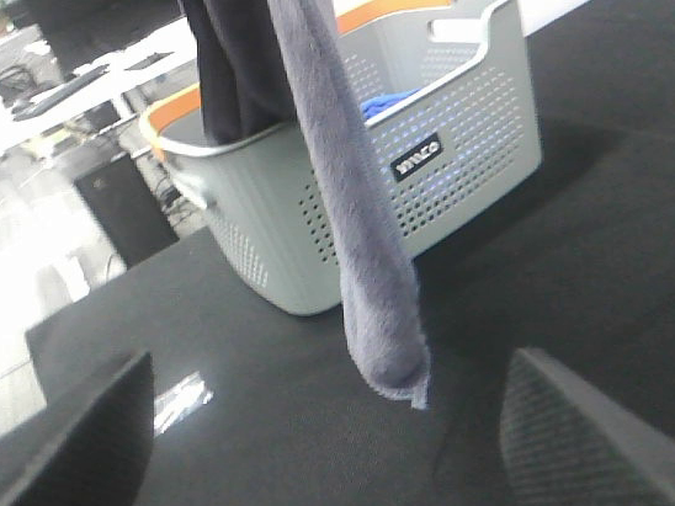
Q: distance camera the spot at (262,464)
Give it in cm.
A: Close to 38.2 cm.
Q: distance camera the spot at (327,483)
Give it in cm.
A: Close to 35.9 cm.
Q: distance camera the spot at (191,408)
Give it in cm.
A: Close to 43.6 cm.
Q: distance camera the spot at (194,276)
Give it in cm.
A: Close to 55.3 cm.
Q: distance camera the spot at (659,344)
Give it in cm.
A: Close to 35.6 cm.
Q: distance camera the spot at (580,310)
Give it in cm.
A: Close to 38.9 cm.
